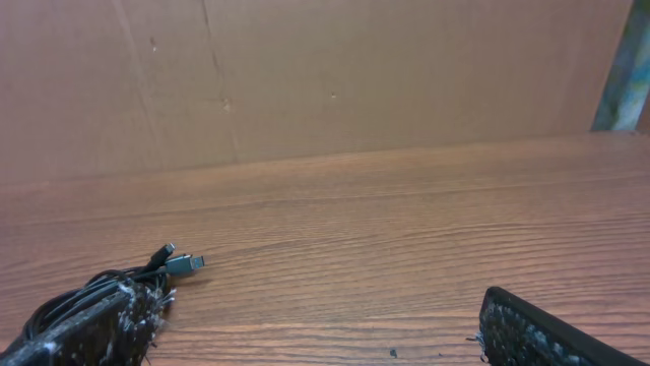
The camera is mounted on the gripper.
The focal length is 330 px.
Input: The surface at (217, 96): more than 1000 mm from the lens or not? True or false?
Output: false
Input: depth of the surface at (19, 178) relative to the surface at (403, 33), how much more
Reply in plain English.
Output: Just about 124 mm.
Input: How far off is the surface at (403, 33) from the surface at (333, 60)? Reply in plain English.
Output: ~122 mm
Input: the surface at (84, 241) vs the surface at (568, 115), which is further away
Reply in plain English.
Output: Probably the surface at (568, 115).
